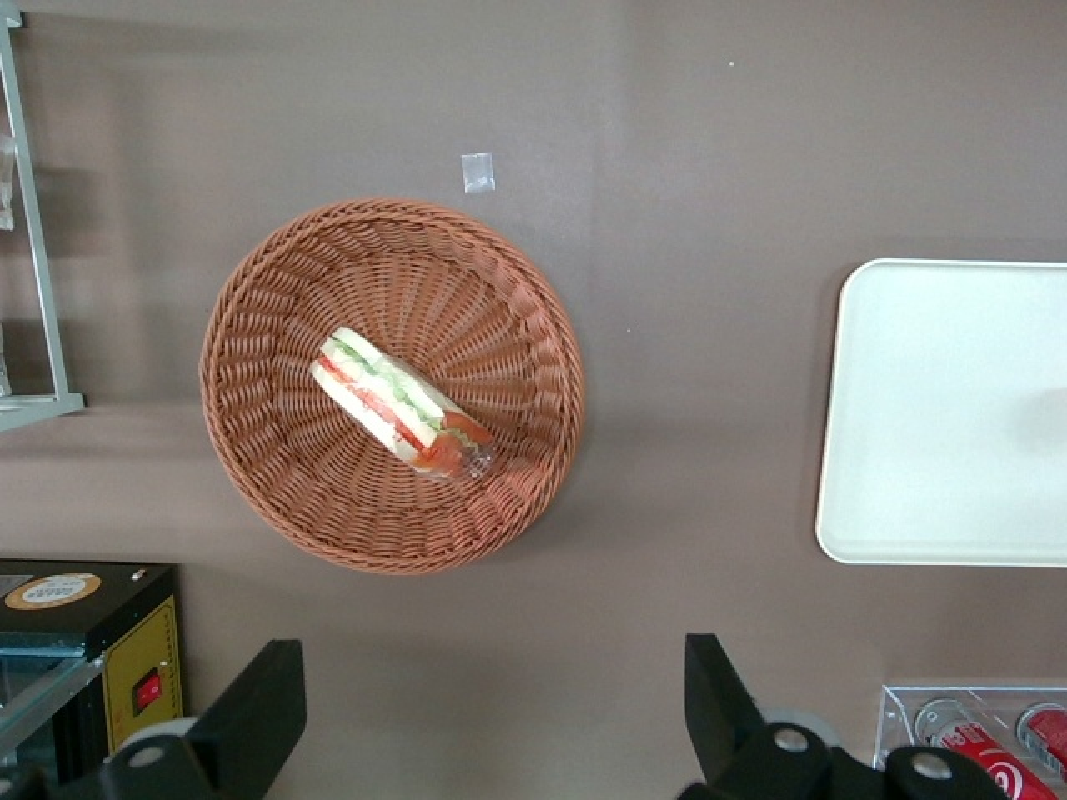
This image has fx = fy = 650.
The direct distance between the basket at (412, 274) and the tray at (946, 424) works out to 47 centimeters.
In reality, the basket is 29 centimeters wide.
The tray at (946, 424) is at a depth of 56 centimeters.
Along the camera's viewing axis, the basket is 52 centimeters out.
